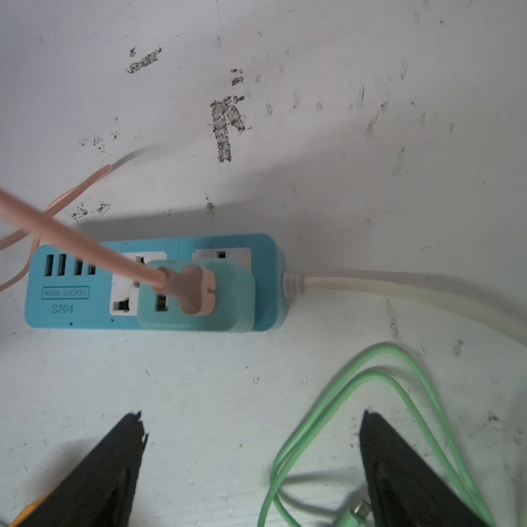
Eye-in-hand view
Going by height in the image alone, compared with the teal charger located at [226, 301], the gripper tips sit lower.
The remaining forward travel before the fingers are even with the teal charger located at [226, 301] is 2.8 centimetres.
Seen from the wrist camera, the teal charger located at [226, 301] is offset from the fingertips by 1.0 centimetres left.
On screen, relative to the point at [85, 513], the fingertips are higher.
